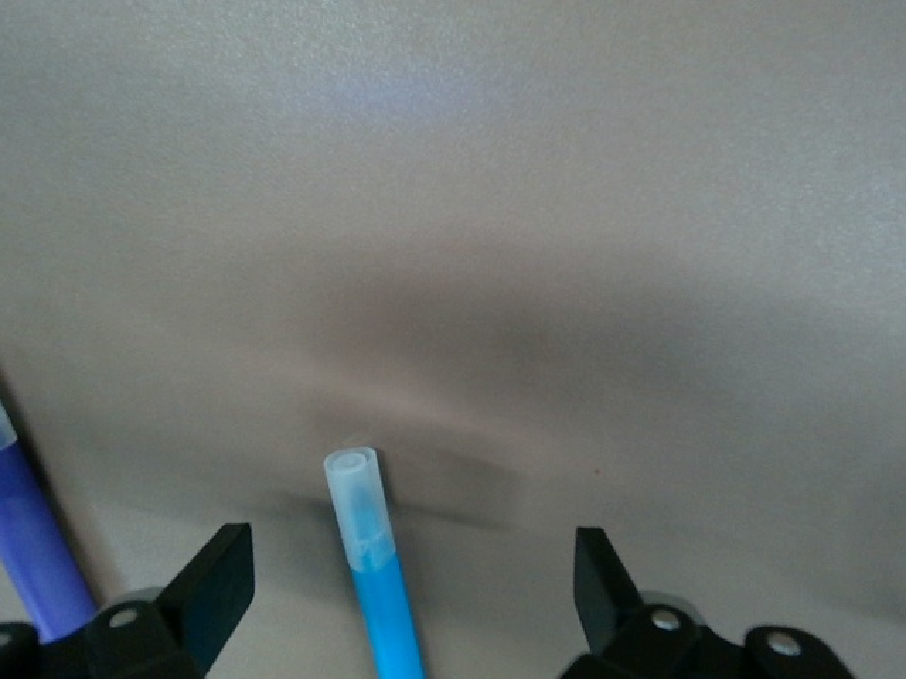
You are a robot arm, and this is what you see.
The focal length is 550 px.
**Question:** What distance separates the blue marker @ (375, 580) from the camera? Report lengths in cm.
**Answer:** 17 cm

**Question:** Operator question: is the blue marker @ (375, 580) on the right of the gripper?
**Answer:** No

